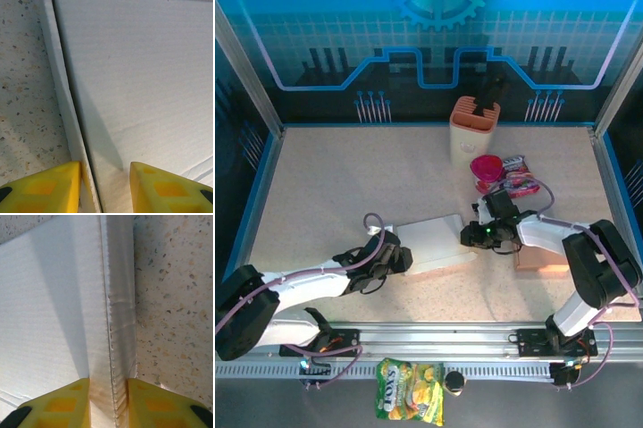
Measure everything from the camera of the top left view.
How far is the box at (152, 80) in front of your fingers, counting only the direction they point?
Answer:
1.6 in
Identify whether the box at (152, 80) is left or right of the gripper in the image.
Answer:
right
